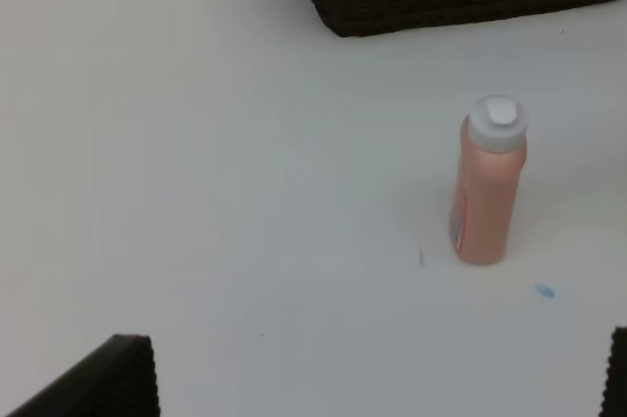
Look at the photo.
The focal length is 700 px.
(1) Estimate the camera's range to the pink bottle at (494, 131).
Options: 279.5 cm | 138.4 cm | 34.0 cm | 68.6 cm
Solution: 34.0 cm
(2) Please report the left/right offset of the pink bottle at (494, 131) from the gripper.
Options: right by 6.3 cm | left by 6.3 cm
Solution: right by 6.3 cm
